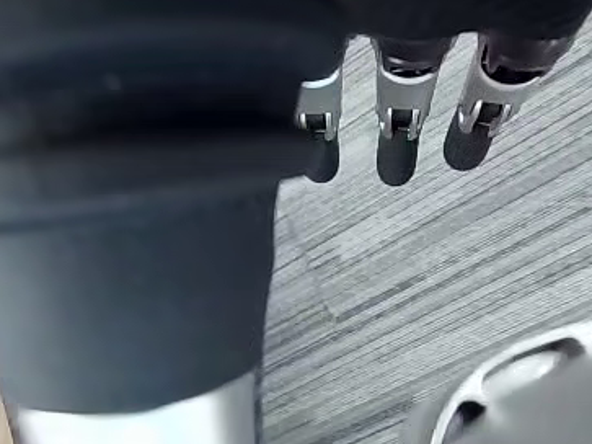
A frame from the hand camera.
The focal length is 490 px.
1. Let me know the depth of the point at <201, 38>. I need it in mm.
43mm from the camera.
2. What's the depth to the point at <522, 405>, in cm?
It's roughly 14.6cm from the lens.
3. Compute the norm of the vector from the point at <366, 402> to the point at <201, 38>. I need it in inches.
Around 24.0in, point to point.
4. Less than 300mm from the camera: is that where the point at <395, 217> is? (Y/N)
N.
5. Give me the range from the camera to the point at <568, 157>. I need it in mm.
575mm from the camera.
